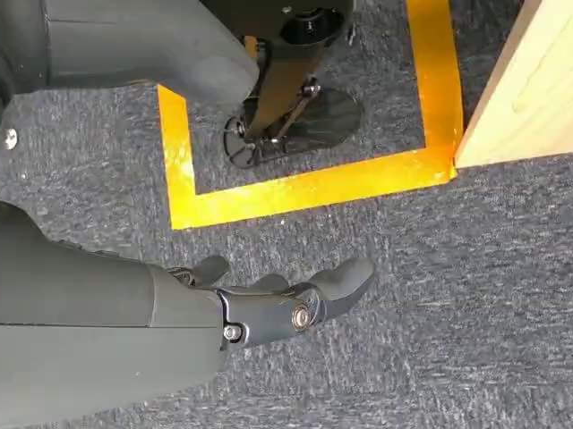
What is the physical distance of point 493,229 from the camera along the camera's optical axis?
0.609m

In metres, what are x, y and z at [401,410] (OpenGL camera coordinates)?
(0.186, -0.319, -0.631)

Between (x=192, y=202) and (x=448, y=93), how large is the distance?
49.6 centimetres

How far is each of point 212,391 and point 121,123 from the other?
1.925ft

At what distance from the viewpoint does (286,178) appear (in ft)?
2.323

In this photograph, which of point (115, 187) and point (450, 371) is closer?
point (450, 371)

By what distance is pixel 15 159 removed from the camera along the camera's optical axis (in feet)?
2.970

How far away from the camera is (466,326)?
0.612 m

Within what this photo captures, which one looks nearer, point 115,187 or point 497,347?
point 497,347

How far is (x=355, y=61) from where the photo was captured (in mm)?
681

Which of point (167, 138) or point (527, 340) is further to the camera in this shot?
point (167, 138)

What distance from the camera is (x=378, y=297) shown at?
650mm

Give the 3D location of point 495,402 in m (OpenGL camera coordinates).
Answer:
(0.316, -0.286, -0.596)

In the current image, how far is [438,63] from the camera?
645mm

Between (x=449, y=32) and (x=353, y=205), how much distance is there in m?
0.321

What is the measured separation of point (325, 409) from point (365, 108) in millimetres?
523

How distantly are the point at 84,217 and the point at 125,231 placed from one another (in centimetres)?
11.5

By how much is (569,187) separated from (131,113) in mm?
806

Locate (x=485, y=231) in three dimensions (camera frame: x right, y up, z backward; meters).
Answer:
(0.307, -0.026, -0.612)

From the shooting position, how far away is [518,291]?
0.595 meters

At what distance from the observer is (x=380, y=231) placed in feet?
2.147
